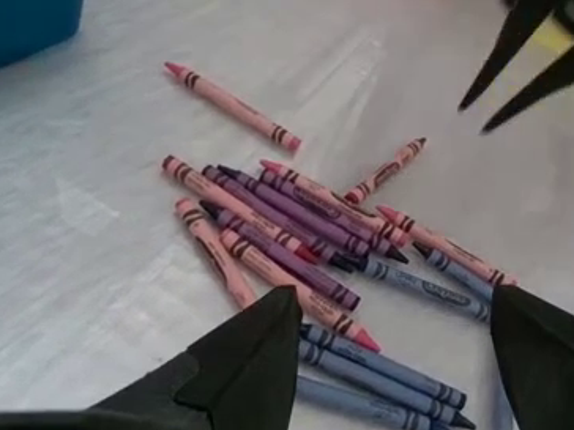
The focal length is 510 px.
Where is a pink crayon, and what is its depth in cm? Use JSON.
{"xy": [320, 309], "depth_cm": 23.4}
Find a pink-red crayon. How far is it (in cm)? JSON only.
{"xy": [205, 88], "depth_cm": 30.1}
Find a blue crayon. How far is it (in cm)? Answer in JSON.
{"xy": [372, 408], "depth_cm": 21.8}
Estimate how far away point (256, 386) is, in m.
0.075
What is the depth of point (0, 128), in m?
0.236
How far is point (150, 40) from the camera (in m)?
0.316
